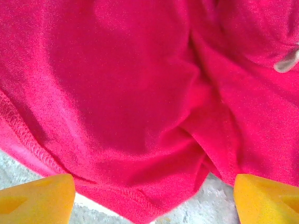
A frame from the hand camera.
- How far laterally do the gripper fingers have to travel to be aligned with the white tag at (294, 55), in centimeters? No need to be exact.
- Right by 8cm.
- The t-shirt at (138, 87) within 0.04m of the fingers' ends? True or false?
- False.
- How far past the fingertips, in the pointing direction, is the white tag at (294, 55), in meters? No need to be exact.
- 0.05m.
